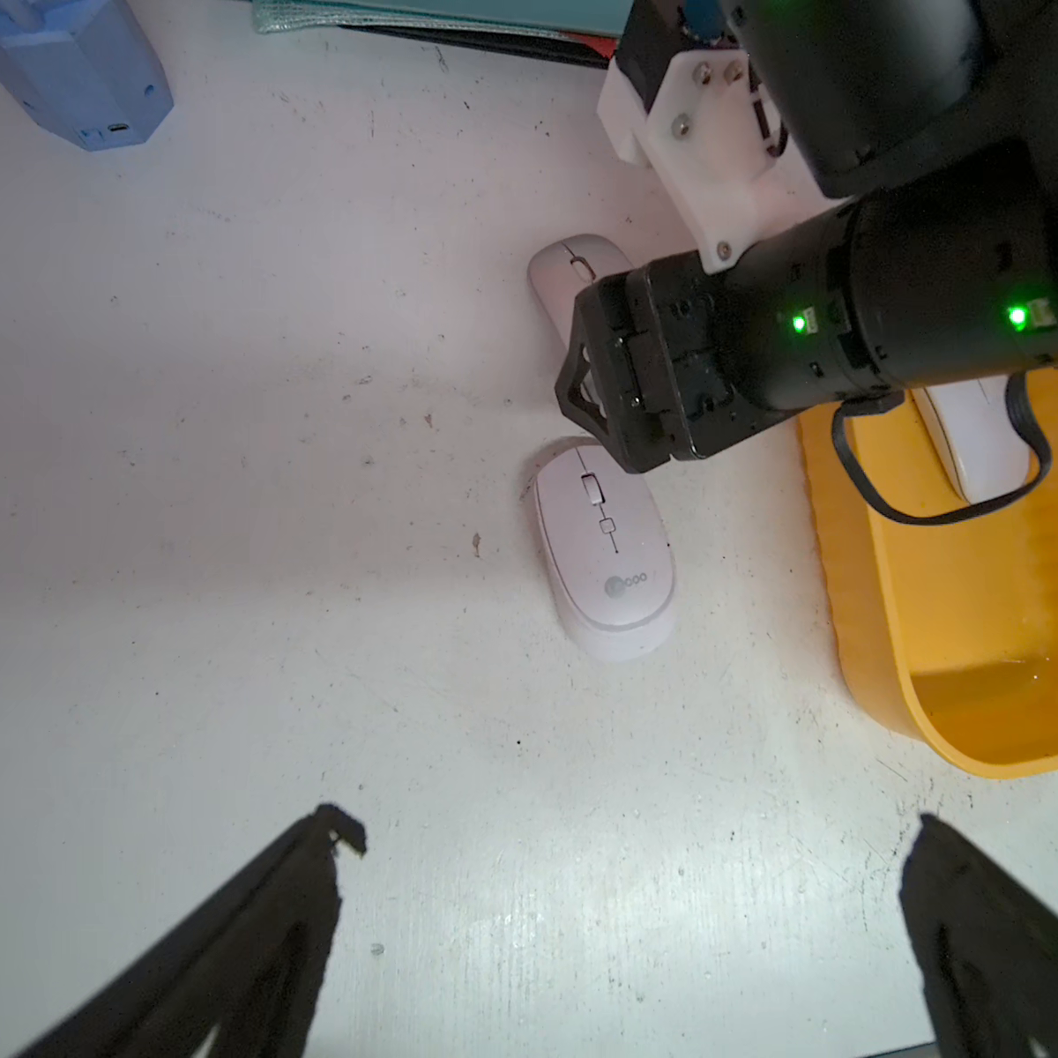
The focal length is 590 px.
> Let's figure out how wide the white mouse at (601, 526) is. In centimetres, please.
5.7
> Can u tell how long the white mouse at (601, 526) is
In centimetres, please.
9.9
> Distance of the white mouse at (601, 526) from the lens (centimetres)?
27.6
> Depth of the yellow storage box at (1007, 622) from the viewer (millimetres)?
341
